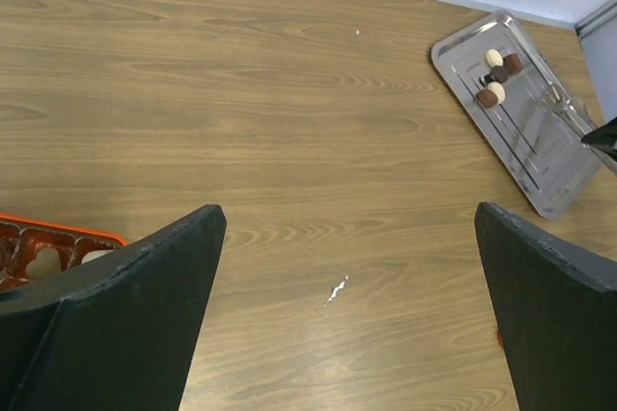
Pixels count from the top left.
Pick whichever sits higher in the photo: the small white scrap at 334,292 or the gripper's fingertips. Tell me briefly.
The gripper's fingertips are higher in the photo.
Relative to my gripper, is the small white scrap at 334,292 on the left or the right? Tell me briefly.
From what I can see, left.
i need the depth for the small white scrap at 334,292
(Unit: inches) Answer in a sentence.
The depth is 20.8 inches.
